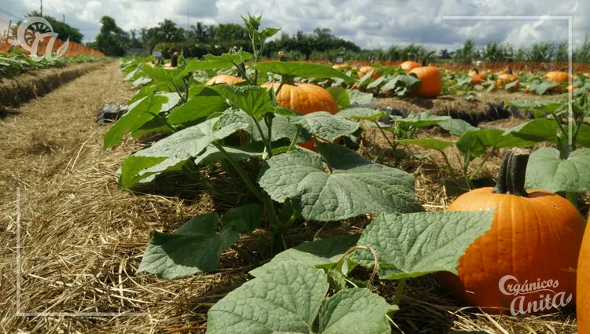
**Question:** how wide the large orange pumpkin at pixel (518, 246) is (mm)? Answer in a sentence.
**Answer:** The width across the large orange pumpkin at pixel (518, 246) works out to 293 mm.

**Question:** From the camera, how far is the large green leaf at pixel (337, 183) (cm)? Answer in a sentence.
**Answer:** Relative to the camera, the large green leaf at pixel (337, 183) sits at a depth of 97.3 cm.

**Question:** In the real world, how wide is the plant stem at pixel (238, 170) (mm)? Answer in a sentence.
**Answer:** Edge to edge, the plant stem at pixel (238, 170) spans 10 mm.

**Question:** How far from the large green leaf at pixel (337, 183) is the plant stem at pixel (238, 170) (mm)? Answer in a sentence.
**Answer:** A string stretched from the plant stem at pixel (238, 170) to the large green leaf at pixel (337, 183) would measure 233 mm.

